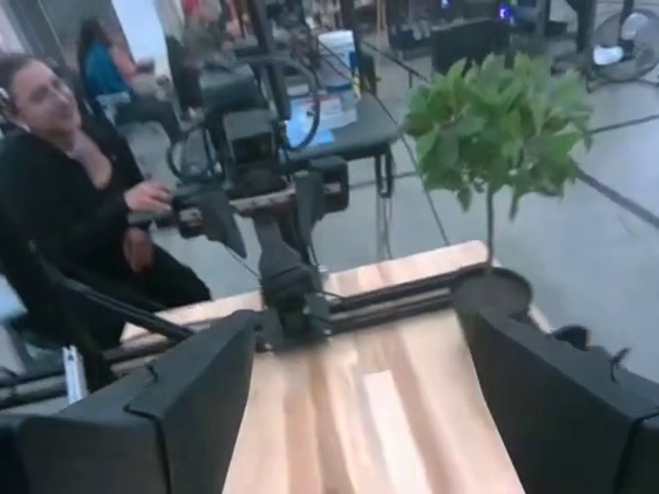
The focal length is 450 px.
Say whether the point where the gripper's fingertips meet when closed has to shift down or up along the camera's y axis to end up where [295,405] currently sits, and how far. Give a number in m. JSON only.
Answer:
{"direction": "down", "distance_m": 0.226}

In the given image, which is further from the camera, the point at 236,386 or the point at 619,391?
the point at 236,386

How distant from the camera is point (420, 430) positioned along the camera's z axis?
0.620 meters

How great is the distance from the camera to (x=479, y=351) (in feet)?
0.332

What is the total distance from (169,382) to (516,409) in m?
0.064

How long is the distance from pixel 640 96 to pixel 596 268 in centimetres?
211.7

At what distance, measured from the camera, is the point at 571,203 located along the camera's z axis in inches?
97.46

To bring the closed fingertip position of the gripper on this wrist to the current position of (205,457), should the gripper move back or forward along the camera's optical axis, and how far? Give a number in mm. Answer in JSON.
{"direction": "back", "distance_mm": 35}

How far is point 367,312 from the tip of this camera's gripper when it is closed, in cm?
70.2

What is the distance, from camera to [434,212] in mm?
2579

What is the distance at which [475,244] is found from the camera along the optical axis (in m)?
0.917

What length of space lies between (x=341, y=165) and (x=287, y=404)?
1.327 ft

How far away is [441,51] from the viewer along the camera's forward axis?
323.5cm

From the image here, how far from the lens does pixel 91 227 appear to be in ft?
3.470

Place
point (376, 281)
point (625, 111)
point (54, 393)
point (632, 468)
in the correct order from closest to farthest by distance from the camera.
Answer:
point (632, 468), point (54, 393), point (376, 281), point (625, 111)

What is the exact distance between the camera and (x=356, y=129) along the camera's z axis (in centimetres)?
174.8

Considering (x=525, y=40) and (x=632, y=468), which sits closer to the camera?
(x=632, y=468)

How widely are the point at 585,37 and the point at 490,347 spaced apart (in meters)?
4.395

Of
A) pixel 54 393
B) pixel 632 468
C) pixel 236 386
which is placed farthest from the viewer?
pixel 54 393

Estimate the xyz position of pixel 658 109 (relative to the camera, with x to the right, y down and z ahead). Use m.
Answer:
(2.291, -0.962, 3.137)

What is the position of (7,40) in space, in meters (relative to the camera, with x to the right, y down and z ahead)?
(-2.253, -1.447, 3.046)

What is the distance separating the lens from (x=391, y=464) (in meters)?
0.585

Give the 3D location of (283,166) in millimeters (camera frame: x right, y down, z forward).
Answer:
(-49, -85, 474)

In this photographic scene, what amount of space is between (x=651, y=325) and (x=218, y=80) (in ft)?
6.267

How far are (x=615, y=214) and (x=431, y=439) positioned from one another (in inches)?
87.99

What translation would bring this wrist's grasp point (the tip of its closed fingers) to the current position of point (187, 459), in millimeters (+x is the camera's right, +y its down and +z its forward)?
(-30, 13, -42)

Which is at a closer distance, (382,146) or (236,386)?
(236,386)
